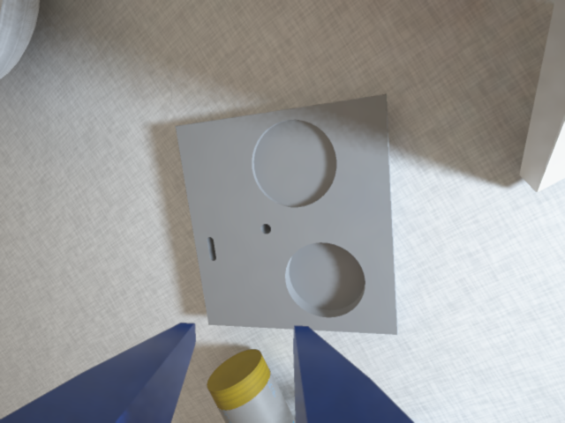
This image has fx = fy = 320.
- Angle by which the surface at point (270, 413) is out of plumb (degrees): 31
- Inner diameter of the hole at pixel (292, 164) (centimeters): 5
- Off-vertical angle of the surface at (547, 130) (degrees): 0
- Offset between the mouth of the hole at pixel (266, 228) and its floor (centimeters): 1
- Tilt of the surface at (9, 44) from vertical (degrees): 21
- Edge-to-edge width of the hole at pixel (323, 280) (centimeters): 5
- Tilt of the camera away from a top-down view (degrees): 20
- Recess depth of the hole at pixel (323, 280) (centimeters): 1
